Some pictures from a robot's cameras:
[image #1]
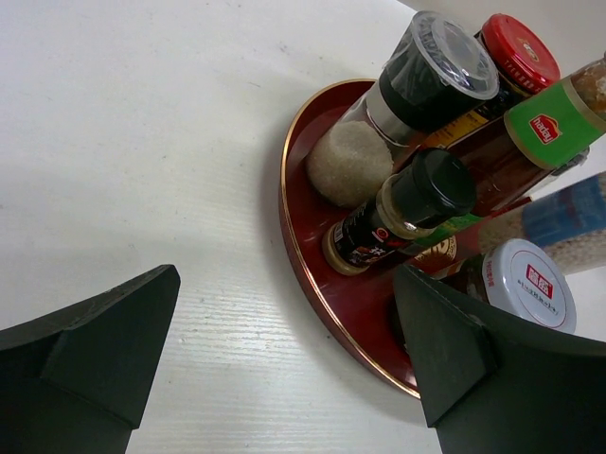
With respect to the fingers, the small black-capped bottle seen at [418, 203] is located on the right.
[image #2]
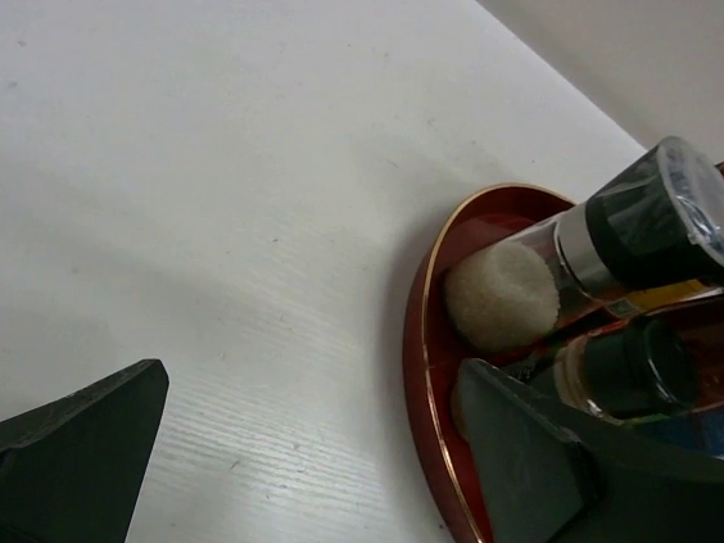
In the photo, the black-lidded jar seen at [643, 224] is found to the right of the gripper.
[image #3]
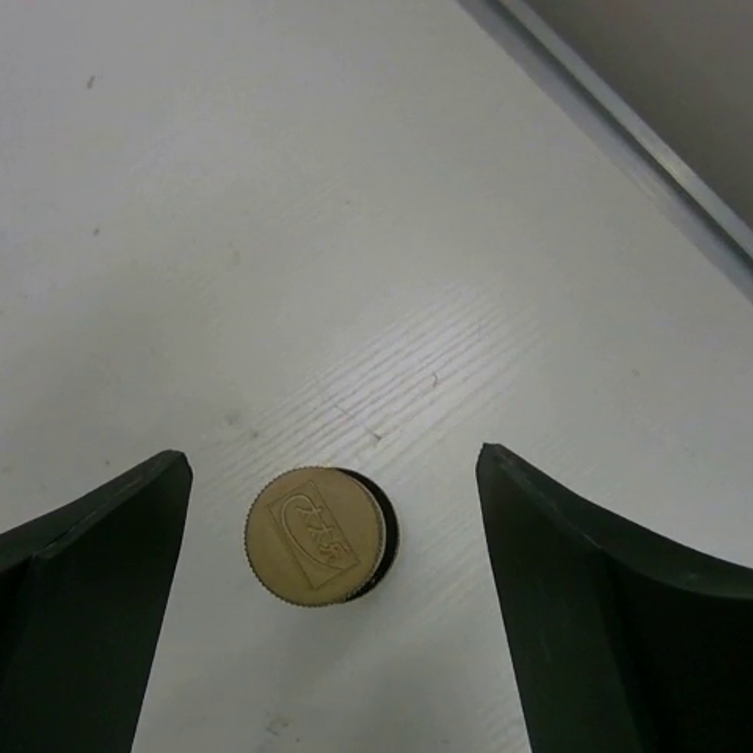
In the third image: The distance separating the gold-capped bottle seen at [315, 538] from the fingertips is 2.8 cm.
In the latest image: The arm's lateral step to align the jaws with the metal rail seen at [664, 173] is 16.4 cm to the right.
